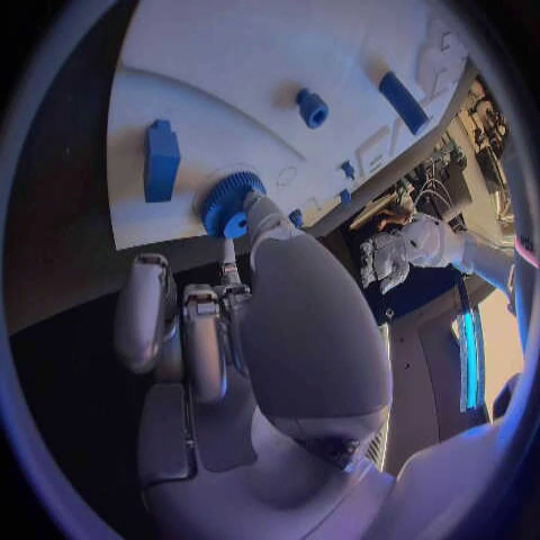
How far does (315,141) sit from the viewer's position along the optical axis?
0.335 feet

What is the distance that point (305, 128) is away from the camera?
3.22 inches

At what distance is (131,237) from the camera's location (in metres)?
0.091

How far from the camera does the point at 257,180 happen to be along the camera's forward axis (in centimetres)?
11.9

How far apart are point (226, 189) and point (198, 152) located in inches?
1.38

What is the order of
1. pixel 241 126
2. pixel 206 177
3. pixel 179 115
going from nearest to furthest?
pixel 179 115, pixel 241 126, pixel 206 177

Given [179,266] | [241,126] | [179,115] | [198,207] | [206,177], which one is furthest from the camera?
[179,266]

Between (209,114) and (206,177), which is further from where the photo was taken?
(206,177)

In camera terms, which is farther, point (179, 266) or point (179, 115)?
point (179, 266)

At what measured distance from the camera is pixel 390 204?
1263 mm

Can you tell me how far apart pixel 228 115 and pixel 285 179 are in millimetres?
91

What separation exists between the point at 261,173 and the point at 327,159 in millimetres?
82

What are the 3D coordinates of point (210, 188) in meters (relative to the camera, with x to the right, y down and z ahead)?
(-0.042, -0.050, 0.105)

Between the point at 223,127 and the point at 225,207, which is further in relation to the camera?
the point at 225,207

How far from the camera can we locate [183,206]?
4.05 inches

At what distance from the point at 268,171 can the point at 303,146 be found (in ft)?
0.114

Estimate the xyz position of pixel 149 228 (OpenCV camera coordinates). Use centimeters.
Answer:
(-9.3, -2.7, 9.8)

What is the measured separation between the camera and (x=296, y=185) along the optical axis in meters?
0.164

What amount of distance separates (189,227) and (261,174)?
76mm

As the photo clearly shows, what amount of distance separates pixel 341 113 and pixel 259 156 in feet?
0.231

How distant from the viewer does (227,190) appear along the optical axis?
10.7 centimetres

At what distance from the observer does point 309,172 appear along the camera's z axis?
153 mm

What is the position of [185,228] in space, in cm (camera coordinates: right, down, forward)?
(-7.5, -3.1, 12.6)
